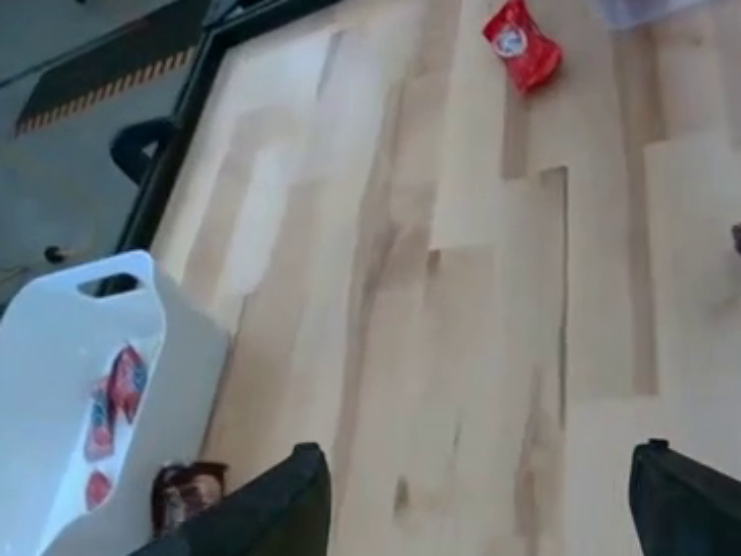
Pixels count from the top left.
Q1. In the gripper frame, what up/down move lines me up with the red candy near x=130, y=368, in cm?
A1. Down 10.7cm.

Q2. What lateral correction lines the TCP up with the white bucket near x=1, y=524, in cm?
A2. Left 28.1cm.

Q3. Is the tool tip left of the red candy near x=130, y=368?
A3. No.

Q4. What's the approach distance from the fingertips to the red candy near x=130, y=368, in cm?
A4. Around 32.8cm.

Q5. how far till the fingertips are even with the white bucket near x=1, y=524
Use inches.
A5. Around 10.1in.

